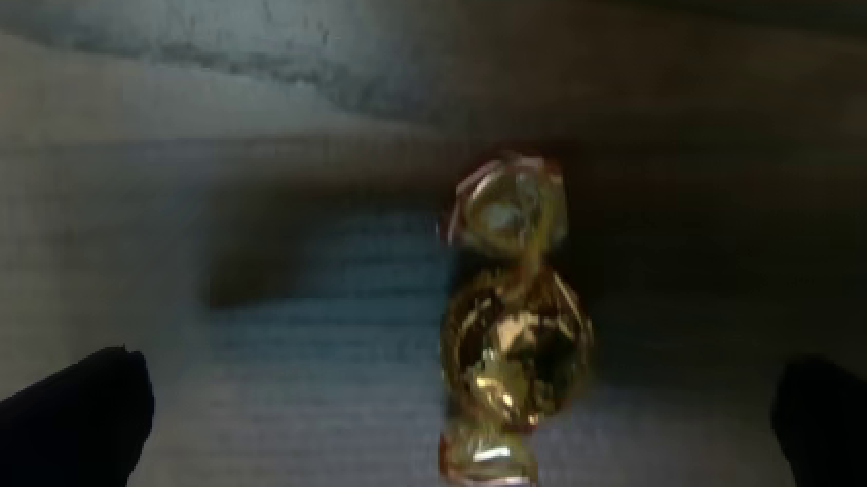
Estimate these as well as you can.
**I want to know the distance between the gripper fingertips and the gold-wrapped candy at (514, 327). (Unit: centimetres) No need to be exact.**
It's 1 centimetre.

